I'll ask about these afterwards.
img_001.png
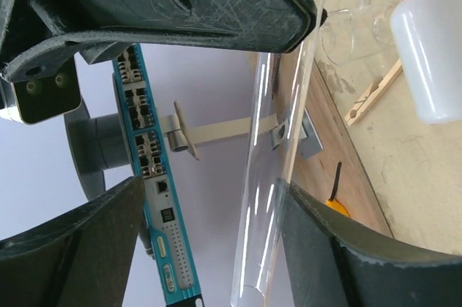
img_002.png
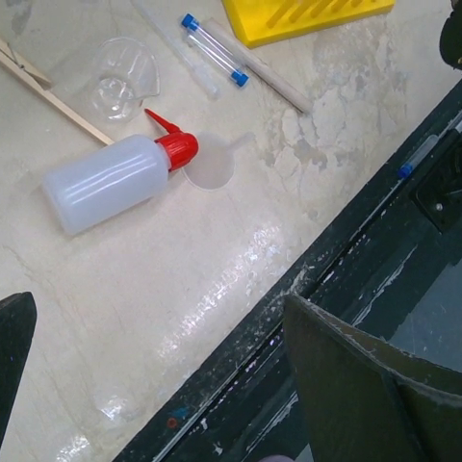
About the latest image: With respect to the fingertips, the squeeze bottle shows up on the left side of the frame.
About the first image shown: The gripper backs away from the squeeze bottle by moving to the left.
